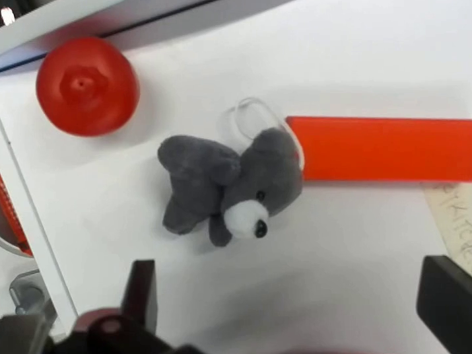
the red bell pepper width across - 3.9 cm
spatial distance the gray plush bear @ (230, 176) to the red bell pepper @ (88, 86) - 6.6 cm
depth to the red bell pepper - 18.5 cm
